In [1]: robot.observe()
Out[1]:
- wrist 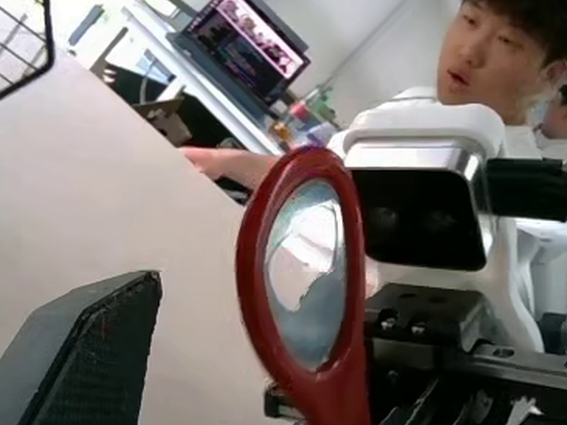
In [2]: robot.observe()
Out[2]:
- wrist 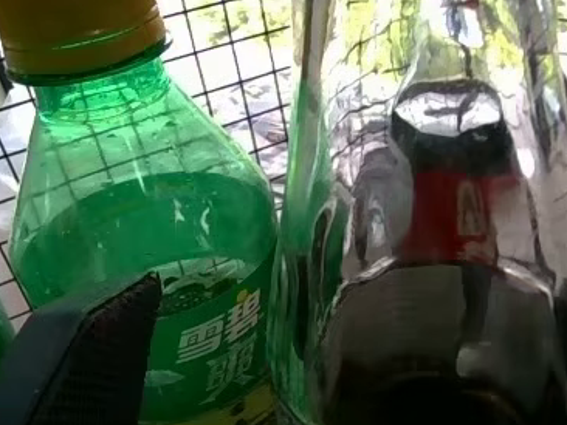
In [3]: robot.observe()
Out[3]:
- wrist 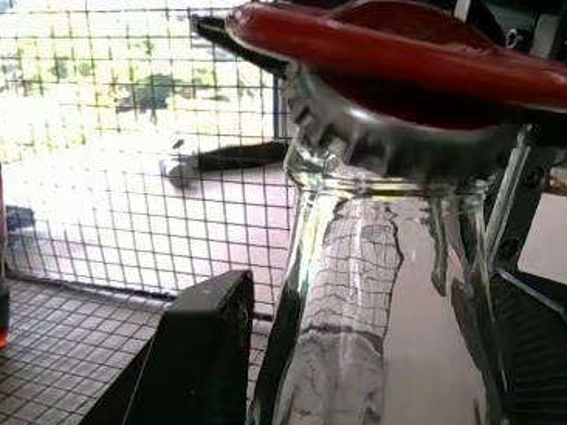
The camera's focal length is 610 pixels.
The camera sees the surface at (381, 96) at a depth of 2.8 inches.
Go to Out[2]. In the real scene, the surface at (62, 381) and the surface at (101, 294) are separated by 0.7 inches, point to point.
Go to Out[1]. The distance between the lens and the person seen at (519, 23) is 33.3 inches.
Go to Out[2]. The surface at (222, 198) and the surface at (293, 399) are 2.2 inches apart.
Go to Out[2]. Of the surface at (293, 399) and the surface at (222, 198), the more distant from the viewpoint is the surface at (222, 198).
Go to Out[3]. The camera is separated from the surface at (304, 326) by 3.3 inches.
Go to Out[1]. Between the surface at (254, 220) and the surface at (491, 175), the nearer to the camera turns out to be the surface at (254, 220).
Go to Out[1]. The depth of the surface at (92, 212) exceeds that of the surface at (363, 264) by 9.7 inches.
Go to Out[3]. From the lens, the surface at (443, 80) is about 2.6 inches away.
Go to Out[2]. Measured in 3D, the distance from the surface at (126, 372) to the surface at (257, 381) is 2.8 inches.
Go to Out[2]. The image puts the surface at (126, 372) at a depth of 3.2 inches.
